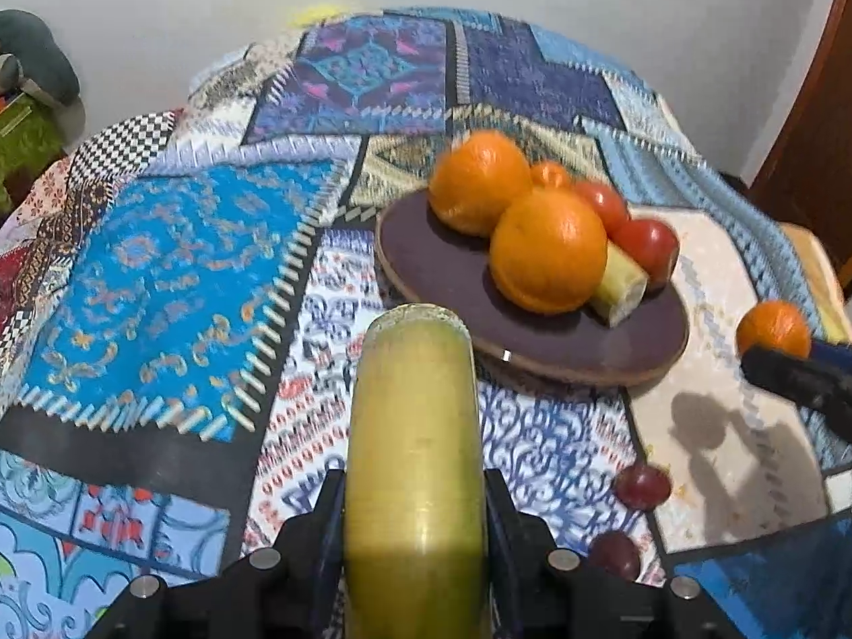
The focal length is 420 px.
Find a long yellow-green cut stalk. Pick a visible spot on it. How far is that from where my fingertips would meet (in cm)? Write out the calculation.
Where the fingertips would meet: pixel (416, 483), depth ≈ 13.1 cm
Long yellow-green cut stalk: pixel (416, 481), depth ≈ 9.3 cm
Forward = object depth - fingertip depth = 9.3 - 13.1 = -3.8 cm
Right of the fingertips ≈ 0.0 cm
Down from the fingertips ≈ -1.1 cm
Distance = sqrt(forward^2 + right^2 + down^2) = sqrt((-3.8)^2 + 0.0^2 + (-1.1)^2) = 4.0 cm
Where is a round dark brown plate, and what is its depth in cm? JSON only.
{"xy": [450, 272], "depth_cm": 22.0}
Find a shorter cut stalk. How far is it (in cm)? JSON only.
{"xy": [618, 282], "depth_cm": 19.6}
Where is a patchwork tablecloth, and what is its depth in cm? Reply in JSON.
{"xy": [160, 292], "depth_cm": 20.2}
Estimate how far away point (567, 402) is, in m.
0.182
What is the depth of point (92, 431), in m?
0.152
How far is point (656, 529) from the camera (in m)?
0.150
